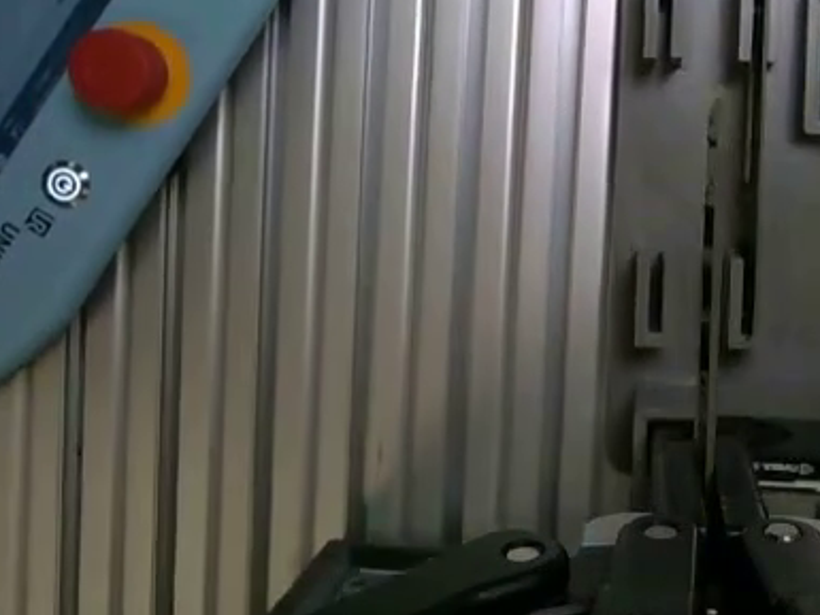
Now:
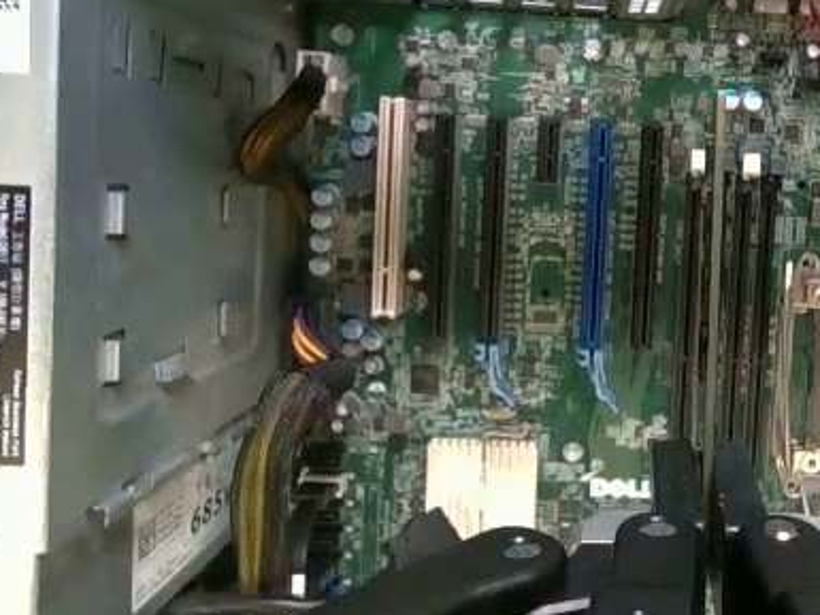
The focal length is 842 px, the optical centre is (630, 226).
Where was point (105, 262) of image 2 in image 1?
out of view
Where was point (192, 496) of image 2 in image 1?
out of view
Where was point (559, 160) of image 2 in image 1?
out of view
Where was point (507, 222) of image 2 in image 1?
out of view
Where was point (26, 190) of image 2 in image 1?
out of view
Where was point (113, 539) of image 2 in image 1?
out of view
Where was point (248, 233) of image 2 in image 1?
out of view
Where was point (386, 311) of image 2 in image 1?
out of view
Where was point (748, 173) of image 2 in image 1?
out of view
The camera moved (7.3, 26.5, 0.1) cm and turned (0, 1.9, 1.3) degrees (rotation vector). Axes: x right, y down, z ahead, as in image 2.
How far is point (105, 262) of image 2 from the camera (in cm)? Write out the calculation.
Same point in image 1: out of view, so can't triangulate
Estimated depth ≈ 21.4 cm
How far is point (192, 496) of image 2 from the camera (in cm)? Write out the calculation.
Same point in image 1: out of view, so can't triangulate
Estimated depth ≈ 27.1 cm
